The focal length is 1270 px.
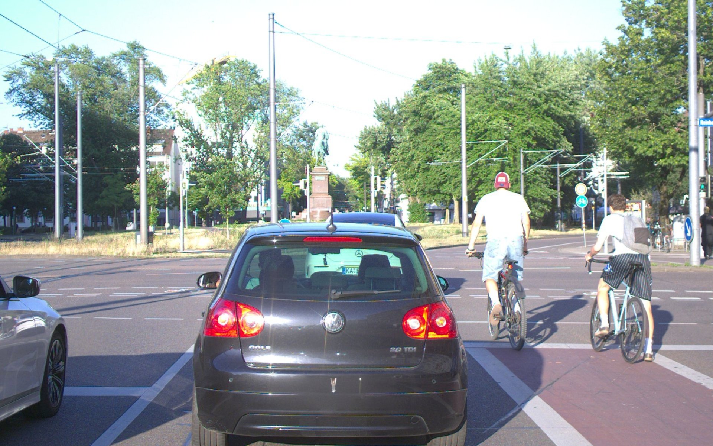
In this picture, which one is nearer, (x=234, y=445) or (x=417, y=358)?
(x=417, y=358)

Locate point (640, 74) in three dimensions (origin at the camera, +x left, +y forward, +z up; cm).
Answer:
(-1555, 6925, 780)

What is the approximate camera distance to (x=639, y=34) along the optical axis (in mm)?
71861

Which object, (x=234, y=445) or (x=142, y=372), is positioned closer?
(x=234, y=445)

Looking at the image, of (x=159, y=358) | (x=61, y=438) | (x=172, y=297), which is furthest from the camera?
(x=172, y=297)

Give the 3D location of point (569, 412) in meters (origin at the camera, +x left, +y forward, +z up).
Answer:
(-1.67, 9.85, -1.49)

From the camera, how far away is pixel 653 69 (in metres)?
60.4

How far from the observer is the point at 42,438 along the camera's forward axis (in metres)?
8.62

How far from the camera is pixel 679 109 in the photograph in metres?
60.7

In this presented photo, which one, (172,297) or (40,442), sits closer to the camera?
(40,442)

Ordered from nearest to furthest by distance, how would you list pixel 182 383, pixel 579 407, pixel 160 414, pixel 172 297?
pixel 160 414 → pixel 579 407 → pixel 182 383 → pixel 172 297

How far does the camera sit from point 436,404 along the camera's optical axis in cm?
731

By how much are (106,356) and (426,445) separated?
641cm

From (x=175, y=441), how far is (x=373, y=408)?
1702mm

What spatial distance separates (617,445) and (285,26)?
55.5 metres

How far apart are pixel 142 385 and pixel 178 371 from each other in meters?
0.95

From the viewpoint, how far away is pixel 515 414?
978 cm

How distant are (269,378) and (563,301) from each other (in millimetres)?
14581

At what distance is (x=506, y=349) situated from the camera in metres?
14.4

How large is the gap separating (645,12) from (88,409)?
180 feet

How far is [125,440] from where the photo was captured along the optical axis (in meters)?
8.58

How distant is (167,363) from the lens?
498 inches

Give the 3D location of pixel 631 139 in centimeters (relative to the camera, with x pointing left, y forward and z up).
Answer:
(-1523, 6995, 430)
